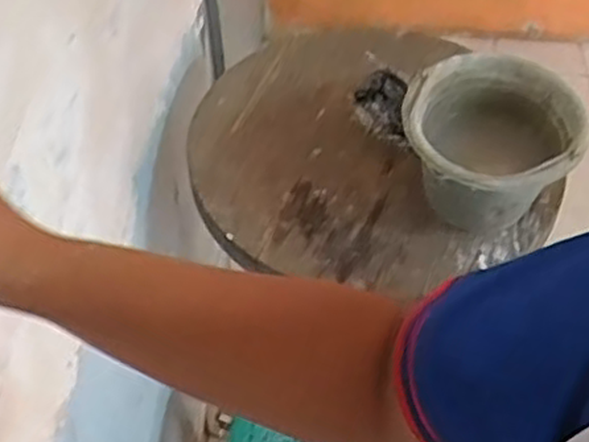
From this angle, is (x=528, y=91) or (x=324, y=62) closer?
(x=528, y=91)

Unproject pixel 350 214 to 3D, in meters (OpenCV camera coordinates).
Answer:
(0.083, -0.009, 1.113)

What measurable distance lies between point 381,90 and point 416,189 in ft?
0.744

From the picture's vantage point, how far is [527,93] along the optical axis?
3.547 feet

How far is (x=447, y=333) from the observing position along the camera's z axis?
384 mm

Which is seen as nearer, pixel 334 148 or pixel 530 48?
pixel 334 148

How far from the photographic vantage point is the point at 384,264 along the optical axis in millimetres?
1058

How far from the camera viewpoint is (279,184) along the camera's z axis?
3.804 ft

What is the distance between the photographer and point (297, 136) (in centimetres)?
122.1

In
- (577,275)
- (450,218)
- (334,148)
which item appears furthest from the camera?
(334,148)

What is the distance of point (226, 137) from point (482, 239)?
41.2cm

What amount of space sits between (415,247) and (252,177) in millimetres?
265

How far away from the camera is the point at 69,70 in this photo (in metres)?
0.843

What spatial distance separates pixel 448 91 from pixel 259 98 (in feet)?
1.029

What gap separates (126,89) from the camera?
3.515 feet

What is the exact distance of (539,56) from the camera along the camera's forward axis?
9.115ft

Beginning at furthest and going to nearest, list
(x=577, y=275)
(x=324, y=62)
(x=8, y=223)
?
(x=324, y=62)
(x=8, y=223)
(x=577, y=275)

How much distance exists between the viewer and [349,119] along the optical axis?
123.4 cm

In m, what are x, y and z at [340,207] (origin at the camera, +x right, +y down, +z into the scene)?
(0.070, -0.019, 1.148)

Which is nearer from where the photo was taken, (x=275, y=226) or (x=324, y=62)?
(x=275, y=226)

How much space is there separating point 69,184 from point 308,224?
1.172ft

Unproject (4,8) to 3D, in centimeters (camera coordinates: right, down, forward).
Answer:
(-24.0, -17.6, 67.7)

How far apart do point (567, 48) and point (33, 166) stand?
93.08 inches
